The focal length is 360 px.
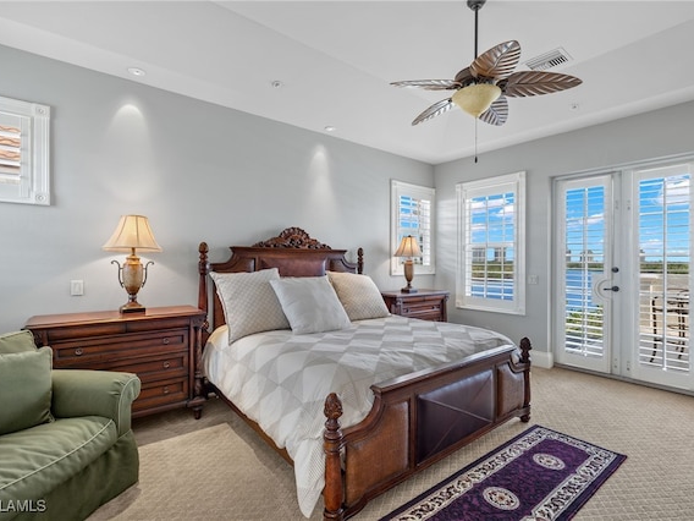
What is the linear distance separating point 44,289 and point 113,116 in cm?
146

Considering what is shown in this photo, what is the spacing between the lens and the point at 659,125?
11.6ft

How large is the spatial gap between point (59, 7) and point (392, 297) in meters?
3.76

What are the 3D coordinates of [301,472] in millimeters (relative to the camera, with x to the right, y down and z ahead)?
(-225, 1047, 1776)

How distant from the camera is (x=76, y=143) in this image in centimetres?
283

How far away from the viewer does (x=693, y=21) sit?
2.59 metres

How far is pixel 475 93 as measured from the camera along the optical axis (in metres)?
2.18

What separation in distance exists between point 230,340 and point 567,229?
157 inches

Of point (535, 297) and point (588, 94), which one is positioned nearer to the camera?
point (588, 94)

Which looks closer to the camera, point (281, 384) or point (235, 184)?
point (281, 384)

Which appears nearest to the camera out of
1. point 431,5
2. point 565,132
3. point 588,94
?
point 431,5

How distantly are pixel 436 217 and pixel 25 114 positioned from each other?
15.6 ft

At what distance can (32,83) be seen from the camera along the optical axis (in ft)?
8.83

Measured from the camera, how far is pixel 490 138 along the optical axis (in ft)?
14.7

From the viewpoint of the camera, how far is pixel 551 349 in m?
4.38

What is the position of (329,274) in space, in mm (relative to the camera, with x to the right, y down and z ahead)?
(-180, 146, 3709)

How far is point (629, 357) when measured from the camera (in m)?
3.81

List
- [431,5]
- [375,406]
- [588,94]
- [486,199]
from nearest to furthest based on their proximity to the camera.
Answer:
1. [375,406]
2. [431,5]
3. [588,94]
4. [486,199]

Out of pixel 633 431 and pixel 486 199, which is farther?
pixel 486 199

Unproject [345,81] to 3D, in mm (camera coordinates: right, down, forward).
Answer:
(-15, -1704, 3421)

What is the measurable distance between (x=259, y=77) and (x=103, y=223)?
178cm

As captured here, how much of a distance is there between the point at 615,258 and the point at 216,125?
4.43m

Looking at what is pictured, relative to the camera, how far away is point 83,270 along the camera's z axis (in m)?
2.88
